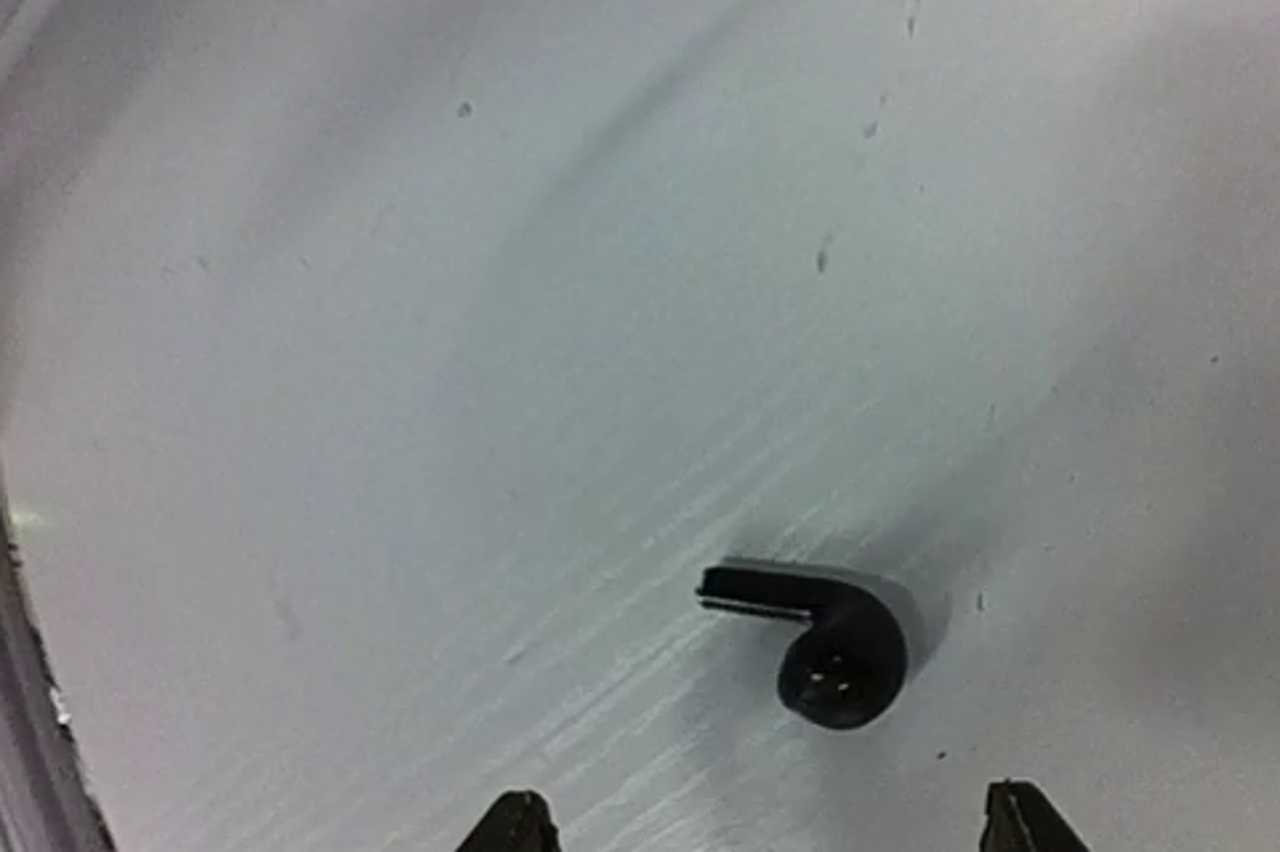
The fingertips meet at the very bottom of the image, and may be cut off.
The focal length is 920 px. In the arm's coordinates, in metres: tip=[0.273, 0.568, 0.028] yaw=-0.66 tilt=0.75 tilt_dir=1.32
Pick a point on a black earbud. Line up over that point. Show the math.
Black earbud: at (844, 666)
Going straight down, the gripper lands at: (837, 790)
Error right in the image ≈ 0.004 m
Error up in the image ≈ 0.018 m
Image right, in the arm's axes = (cos(yaw), sin(yaw)) = (cos(-0.66), sin(-0.66)) = (0.790, -0.613)
Image up, in the arm's axes = (-sin(yaw), cos(yaw)) = (0.613, 0.790)
Move = error right × image right + error up × image up = 0.004 × (0.790, -0.613) + 0.018 × (0.613, 0.790) = (0.014, 0.012) m
Target = tip + move = (0.273, 0.568) + (0.014, 0.012) = (0.287, 0.580) m
Distance to move = √(0.014² + 0.012²) = 0.018 m
Lined up before the move (within 0.02 m)? 0.018 < 0.02, so yes
